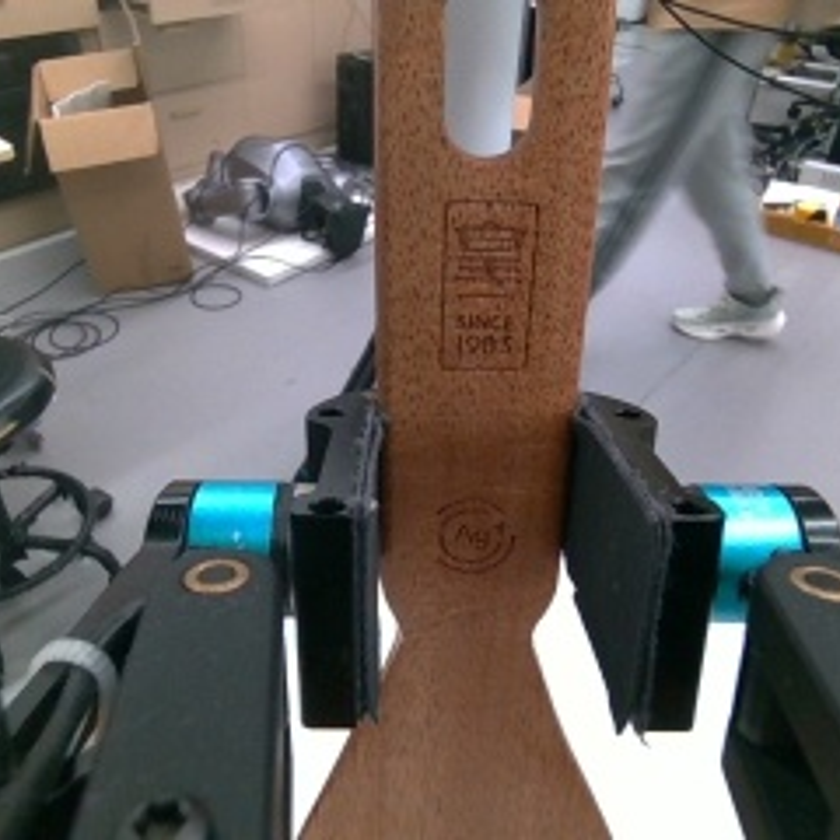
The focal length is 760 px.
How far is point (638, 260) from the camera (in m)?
2.50
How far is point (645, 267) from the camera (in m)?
2.45
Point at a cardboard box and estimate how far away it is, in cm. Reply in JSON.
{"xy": [103, 145], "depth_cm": 188.1}
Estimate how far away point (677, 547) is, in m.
0.07
